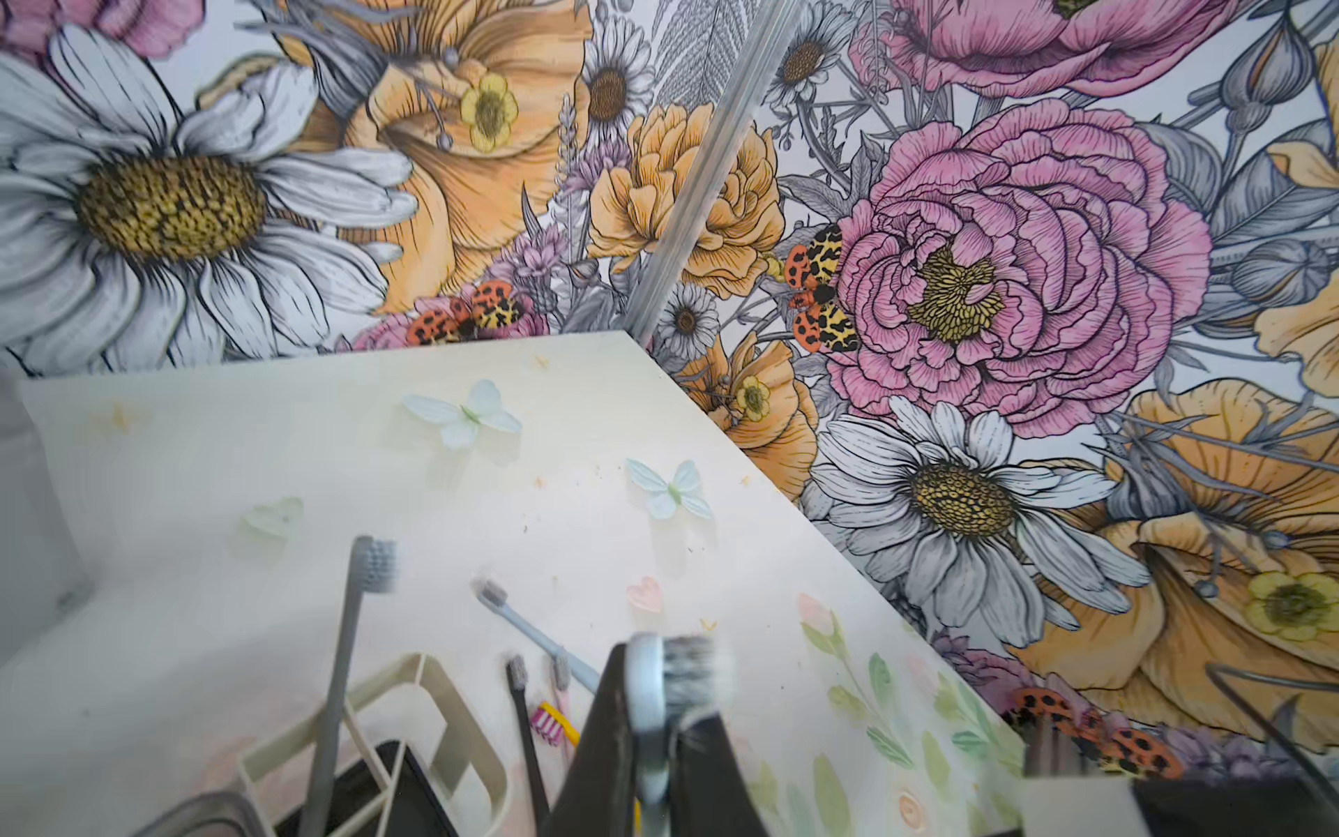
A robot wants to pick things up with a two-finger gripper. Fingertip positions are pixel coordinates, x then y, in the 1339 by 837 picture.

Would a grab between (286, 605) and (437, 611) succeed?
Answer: Yes

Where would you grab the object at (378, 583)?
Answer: [[307, 610], [420, 605]]

